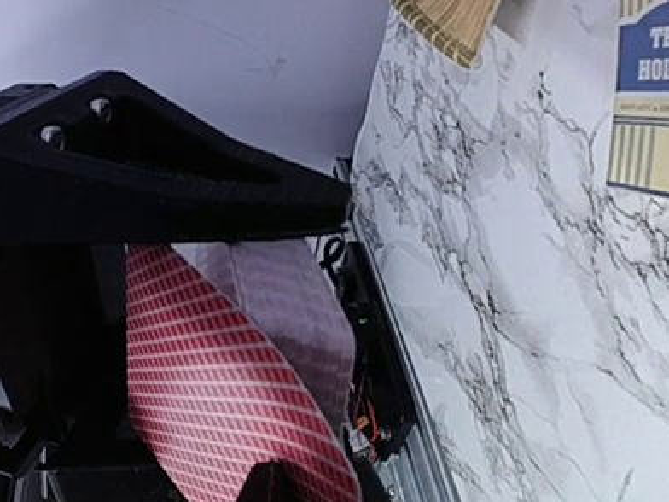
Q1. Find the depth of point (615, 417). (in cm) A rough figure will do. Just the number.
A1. 21

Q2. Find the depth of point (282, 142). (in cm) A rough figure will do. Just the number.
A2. 61

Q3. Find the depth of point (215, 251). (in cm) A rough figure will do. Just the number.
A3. 11

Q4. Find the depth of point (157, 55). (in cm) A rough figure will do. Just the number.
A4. 52

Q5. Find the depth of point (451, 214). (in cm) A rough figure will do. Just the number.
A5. 36

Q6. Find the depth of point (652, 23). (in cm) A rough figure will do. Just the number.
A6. 17

